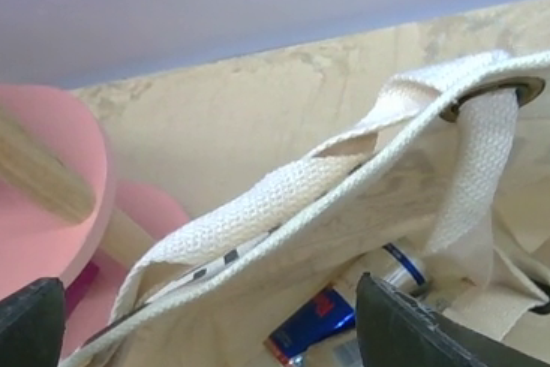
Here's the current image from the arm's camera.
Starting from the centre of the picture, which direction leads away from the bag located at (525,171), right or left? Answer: Left.
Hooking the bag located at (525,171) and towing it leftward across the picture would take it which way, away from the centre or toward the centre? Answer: Toward the centre.
